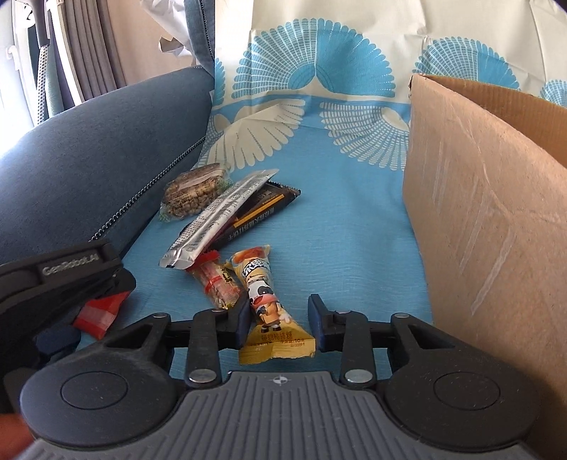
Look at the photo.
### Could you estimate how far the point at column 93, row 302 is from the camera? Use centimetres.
The point at column 93, row 302 lies at roughly 17.3 centimetres from the camera.

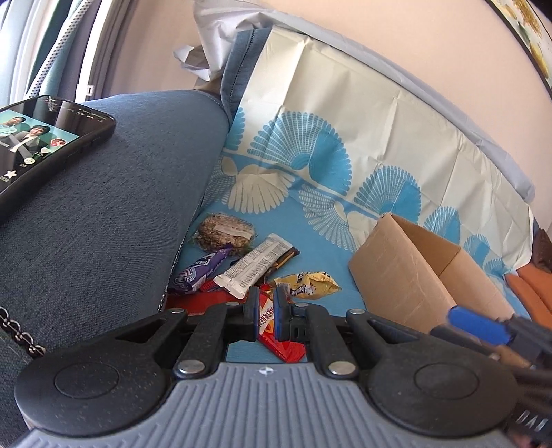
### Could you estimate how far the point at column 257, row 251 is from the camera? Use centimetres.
The point at column 257, row 251 lies at roughly 35.3 centimetres from the camera.

